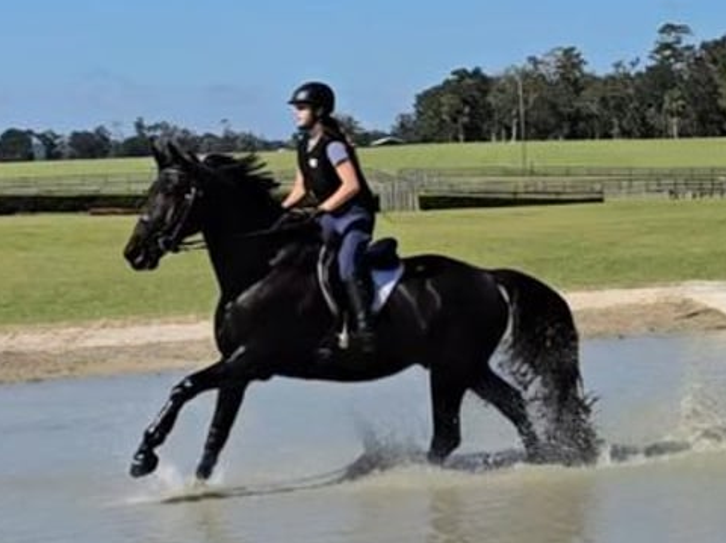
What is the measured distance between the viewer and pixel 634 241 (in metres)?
35.0

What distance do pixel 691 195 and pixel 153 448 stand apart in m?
68.9

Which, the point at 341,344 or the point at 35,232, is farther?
the point at 35,232

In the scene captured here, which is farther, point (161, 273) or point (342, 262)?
point (161, 273)

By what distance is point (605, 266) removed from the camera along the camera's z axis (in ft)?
100.0

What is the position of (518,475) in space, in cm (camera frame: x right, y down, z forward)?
(93, 123, 1155)

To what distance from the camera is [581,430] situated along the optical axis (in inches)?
474

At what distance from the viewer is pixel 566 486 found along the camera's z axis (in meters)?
11.1

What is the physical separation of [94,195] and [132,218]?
23017 mm

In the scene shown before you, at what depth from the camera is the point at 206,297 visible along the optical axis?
27.3 m

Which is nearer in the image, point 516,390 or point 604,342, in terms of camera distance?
point 516,390

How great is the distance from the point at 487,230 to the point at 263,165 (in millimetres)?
28220

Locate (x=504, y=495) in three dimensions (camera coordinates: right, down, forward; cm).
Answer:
(80, 126, 1081)

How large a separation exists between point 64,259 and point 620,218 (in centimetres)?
1427

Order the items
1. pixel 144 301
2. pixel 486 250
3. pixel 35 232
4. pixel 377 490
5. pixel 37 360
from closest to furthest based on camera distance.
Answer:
pixel 377 490 < pixel 37 360 < pixel 144 301 < pixel 486 250 < pixel 35 232

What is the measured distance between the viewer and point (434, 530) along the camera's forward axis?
9742 mm

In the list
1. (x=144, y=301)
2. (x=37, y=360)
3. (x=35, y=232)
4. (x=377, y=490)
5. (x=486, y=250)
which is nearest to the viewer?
(x=377, y=490)

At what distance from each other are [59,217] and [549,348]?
47586 mm

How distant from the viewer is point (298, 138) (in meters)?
11.5

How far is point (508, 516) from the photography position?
10.1 metres

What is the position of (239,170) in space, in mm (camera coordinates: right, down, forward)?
(-749, -616, 11700)

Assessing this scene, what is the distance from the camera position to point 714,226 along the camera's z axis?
3816 cm

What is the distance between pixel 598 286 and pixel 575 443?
1632cm
